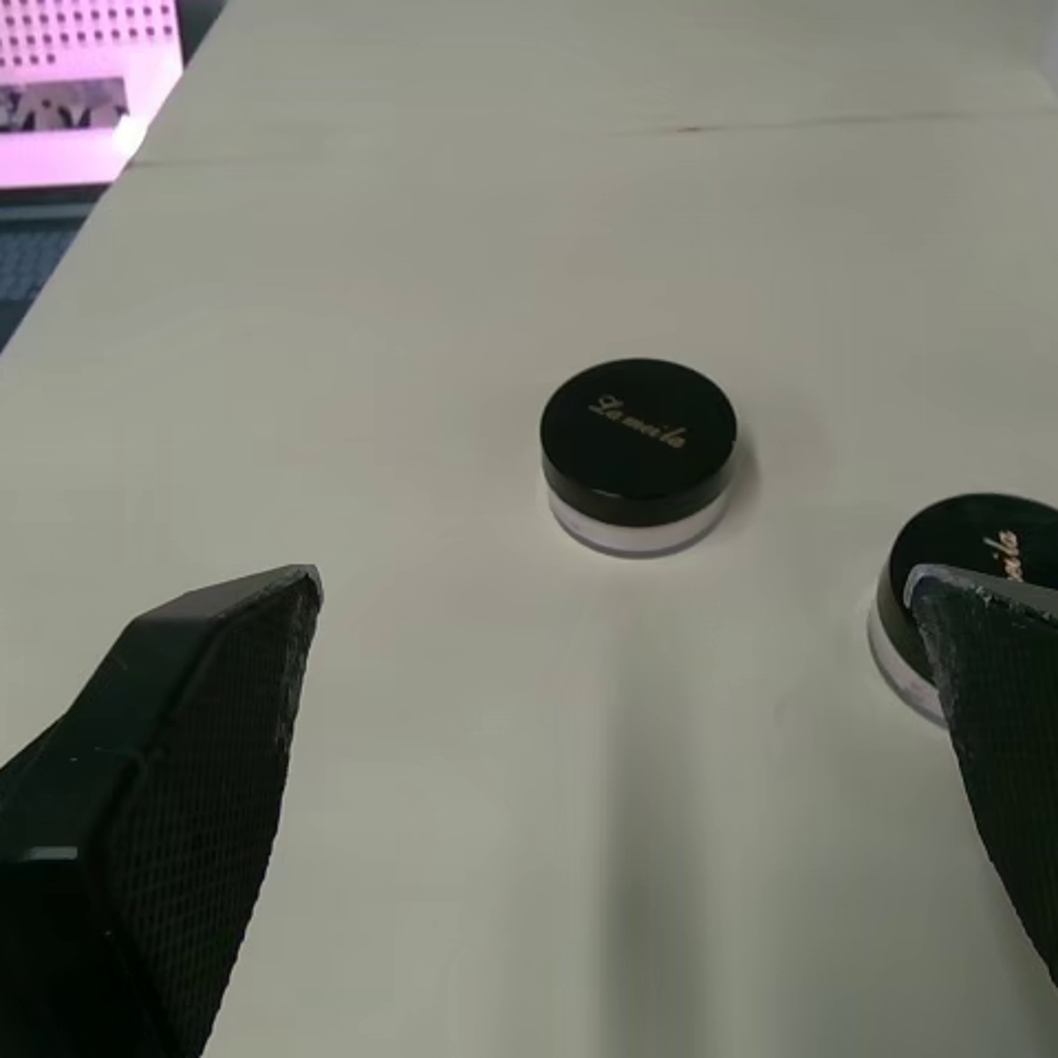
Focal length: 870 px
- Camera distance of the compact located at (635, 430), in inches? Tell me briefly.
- Seen from the camera, the compact located at (635, 430) lies at a depth of 9.1 in.
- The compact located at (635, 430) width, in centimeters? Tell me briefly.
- The width across the compact located at (635, 430) works out to 4.8 cm.
